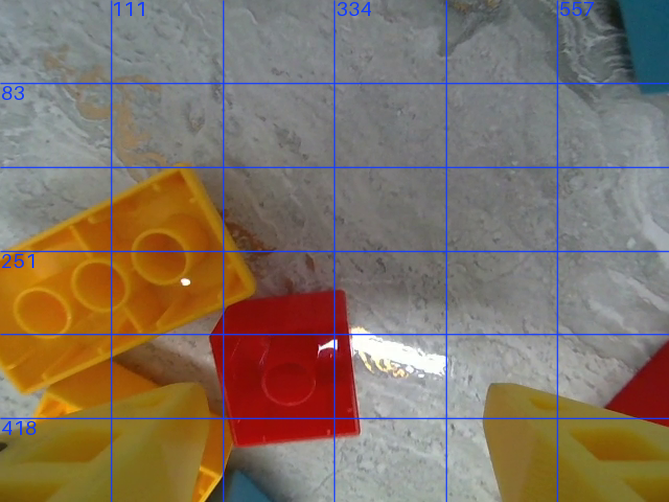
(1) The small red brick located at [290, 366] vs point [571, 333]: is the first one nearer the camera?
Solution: Yes.
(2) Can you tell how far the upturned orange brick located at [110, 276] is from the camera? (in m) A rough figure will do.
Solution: 0.09
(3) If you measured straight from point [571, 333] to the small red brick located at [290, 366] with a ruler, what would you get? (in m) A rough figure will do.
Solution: 0.08
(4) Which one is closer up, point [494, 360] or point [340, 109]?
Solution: point [340, 109]
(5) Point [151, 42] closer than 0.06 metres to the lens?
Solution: No.
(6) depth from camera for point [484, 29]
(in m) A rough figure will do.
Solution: 0.10
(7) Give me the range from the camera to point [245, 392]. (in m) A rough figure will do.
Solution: 0.10
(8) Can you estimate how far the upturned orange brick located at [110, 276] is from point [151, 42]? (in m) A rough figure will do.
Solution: 0.06
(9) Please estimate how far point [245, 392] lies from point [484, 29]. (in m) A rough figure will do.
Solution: 0.10
